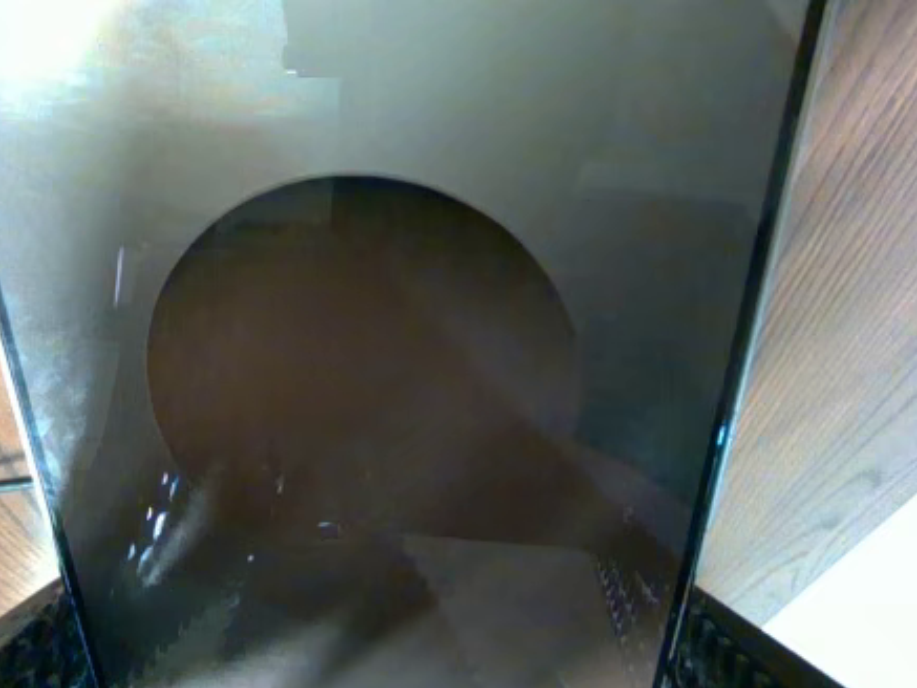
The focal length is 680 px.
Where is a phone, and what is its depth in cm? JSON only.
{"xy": [372, 227], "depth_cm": 7.2}
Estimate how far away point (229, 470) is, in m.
0.083
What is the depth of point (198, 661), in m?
0.096
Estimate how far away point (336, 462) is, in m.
0.081
